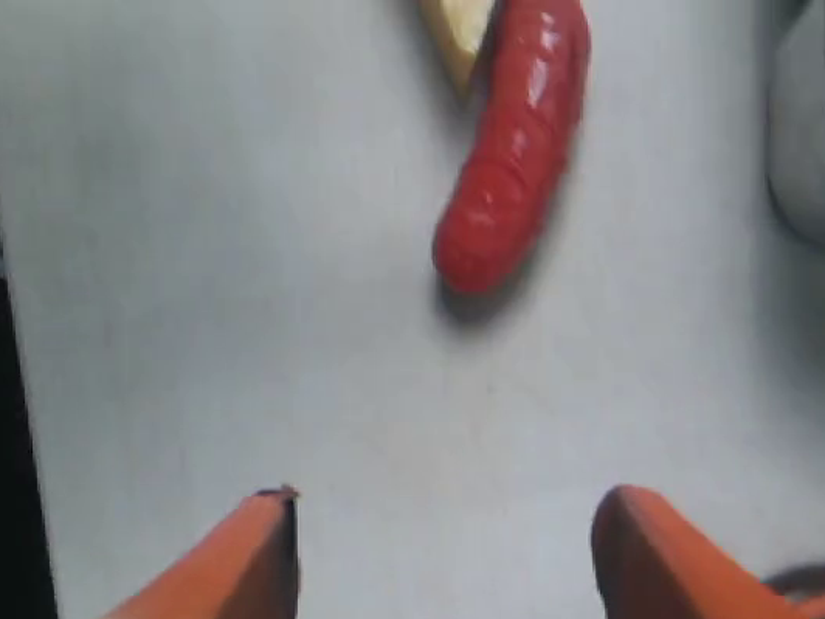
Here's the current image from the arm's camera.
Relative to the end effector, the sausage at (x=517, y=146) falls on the right.
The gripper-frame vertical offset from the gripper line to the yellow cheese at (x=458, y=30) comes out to 0.078 m up.
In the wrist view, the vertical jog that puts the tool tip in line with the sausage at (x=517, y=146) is 0.049 m up.
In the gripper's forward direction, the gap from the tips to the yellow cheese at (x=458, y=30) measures 0.124 m.
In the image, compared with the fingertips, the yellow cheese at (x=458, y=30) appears higher.
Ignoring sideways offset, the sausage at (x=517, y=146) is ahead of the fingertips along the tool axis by 0.111 m.
